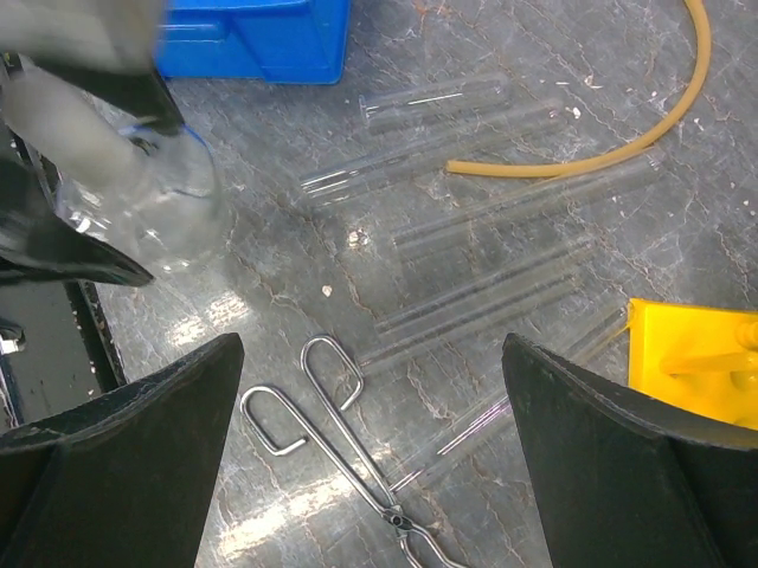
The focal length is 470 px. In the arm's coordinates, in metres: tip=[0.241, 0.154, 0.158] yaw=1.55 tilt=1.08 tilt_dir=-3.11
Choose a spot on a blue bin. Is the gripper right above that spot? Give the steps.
Blue bin: at (272, 40)
Going straight down, the gripper lands at: (396, 367)
Error right in the picture ≈ -0.069 m
Error up in the picture ≈ 0.195 m
Picture right, in the arm's axes = (cos(yaw), sin(yaw)) = (cos(1.55), sin(1.55)) = (0.021, 1.000)
Picture up, in the arm's axes = (-sin(yaw), cos(yaw)) = (-1.000, 0.021)
Move = error right · picture right + error up · picture up = -0.069 · (0.021, 1.000) + 0.195 · (-1.000, 0.021) = (-0.196, -0.065) m
New position = tip + move = (0.241, 0.154) + (-0.196, -0.065) = (0.045, 0.089) m
Length of the move = √((-0.196)² + (-0.065)²) = 0.206 m
Lined up (within 0.02 m)? 0.206 ≥ 0.02, so no
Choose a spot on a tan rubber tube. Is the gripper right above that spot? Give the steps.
Tan rubber tube: at (495, 170)
Going straight down, the gripper lands at: (396, 367)
Error right in the picture ≈ 0.067 m
Error up in the picture ≈ 0.125 m
Picture right, in the arm's axes = (cos(yaw), sin(yaw)) = (cos(1.55), sin(1.55)) = (0.021, 1.000)
Picture up, in the arm's axes = (-sin(yaw), cos(yaw)) = (-1.000, 0.021)
Move = error right · picture right + error up · picture up = 0.067 · (0.021, 1.000) + 0.125 · (-1.000, 0.021) = (-0.124, 0.070) m
New position = tip + move = (0.241, 0.154) + (-0.124, 0.070) = (0.117, 0.224) m
Length of the move = √((-0.124)² + 0.070²) = 0.142 m
Lined up (within 0.02 m)? 0.142 ≥ 0.02, so no
